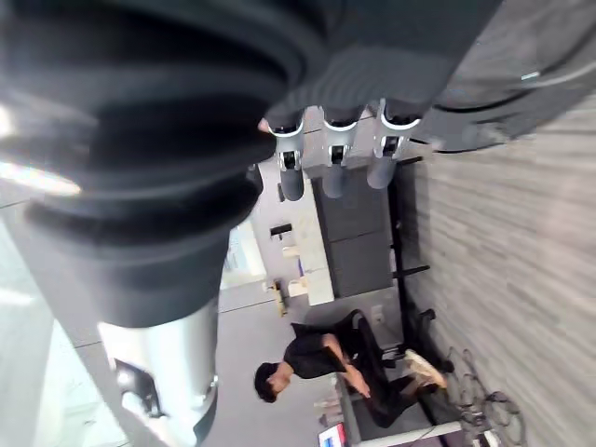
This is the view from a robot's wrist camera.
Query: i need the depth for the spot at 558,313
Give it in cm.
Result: Depth: 100.9 centimetres.
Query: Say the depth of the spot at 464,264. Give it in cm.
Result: Looks like 149.3 centimetres.
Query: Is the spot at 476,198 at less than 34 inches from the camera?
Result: no
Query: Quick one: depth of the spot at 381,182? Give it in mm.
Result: 191 millimetres, roughly.
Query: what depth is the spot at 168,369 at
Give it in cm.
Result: 9.7 centimetres.
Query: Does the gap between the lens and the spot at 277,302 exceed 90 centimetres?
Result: yes
